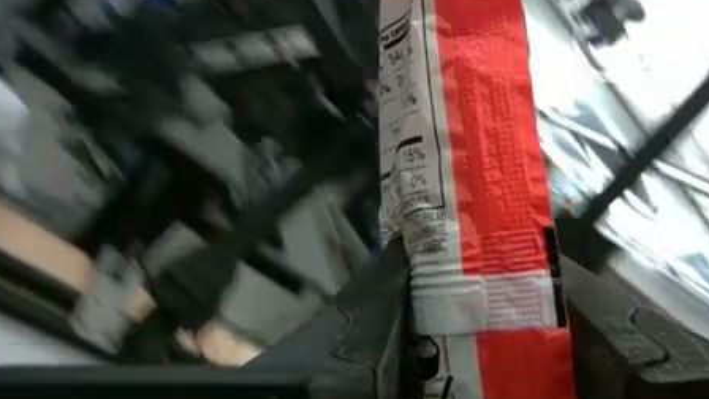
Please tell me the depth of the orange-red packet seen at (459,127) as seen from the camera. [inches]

3

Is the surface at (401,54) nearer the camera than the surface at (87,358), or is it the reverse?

surface at (401,54)

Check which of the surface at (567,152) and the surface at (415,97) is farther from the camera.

surface at (567,152)

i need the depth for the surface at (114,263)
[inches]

29

